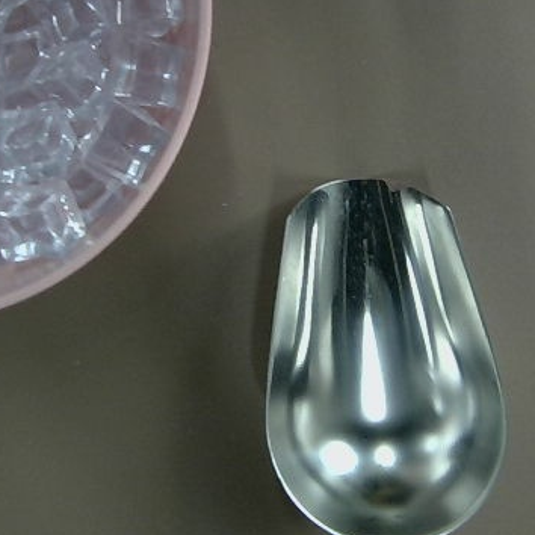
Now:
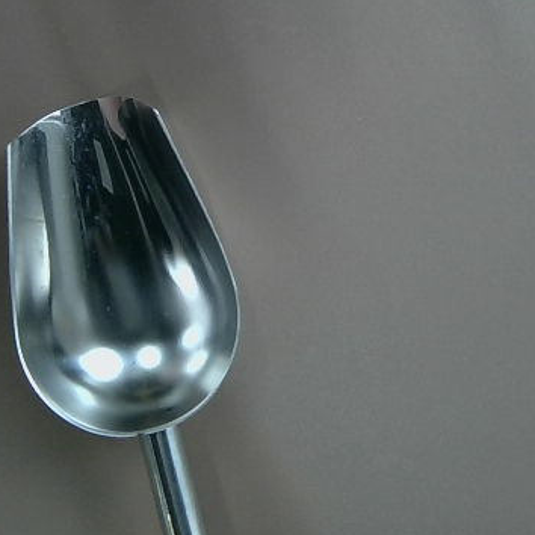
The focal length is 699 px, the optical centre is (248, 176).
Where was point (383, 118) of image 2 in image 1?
out of view
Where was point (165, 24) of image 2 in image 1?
[453, 114]
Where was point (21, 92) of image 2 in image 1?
[294, 154]
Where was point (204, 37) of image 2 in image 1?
[490, 134]
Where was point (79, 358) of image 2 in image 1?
[322, 445]
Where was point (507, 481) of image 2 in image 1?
out of view
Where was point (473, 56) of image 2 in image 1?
out of view
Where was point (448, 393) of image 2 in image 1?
out of view
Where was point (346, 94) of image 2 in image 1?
out of view
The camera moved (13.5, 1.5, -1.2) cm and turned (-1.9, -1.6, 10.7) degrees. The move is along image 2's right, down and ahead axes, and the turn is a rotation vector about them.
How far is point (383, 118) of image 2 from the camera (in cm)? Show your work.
Same point in image 1: out of view, so can't triangulate
Depth ≈ 33.4 cm
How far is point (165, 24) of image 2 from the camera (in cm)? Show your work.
Same point in image 1: (453, 114)
Lens distortion: small
Corrected for the turn = (453, 114) rotated by (1.9, 1.6, -10.7) degrees = (458, 51)
Shift in x = 458 - 165 = 293 px
Pixels from centre = 458 - 248 = 210 px
Depth = (focal length × move right - pixels from centre × move ahead) / shift = (699 × 13.5 - 210 × (-1.2)) / 293 = (9436.5 - (-252)) / 293 = 9688.5 / 293 = 33.1 cm
